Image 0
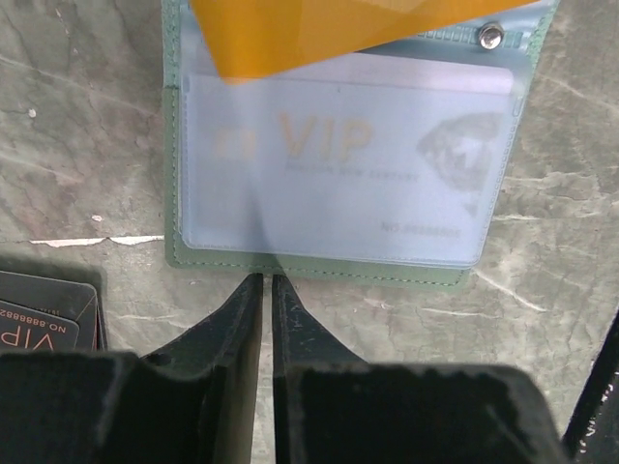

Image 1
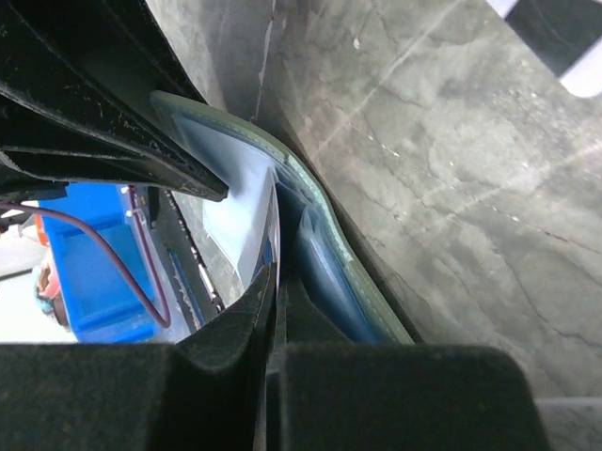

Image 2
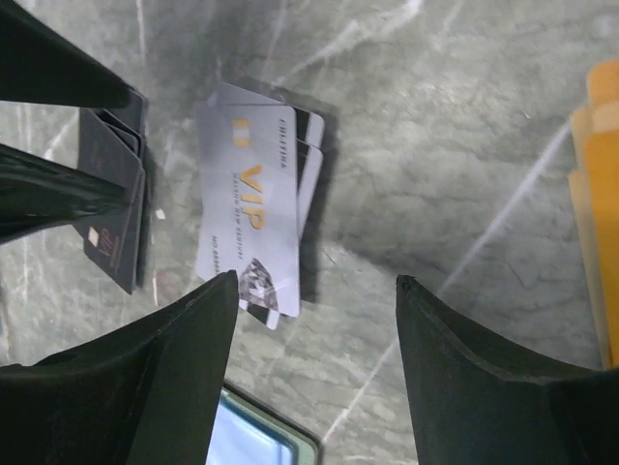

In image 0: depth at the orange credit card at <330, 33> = 10.6 centimetres
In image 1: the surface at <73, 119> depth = 11.7 centimetres
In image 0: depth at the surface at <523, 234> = 15.2 centimetres
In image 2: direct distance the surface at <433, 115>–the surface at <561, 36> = 4.0 centimetres
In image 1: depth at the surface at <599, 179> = 6.2 centimetres
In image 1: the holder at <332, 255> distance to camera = 12.8 centimetres
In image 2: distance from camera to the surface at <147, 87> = 21.3 centimetres
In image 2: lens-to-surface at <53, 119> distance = 27.7 centimetres
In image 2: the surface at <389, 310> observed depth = 16.0 centimetres
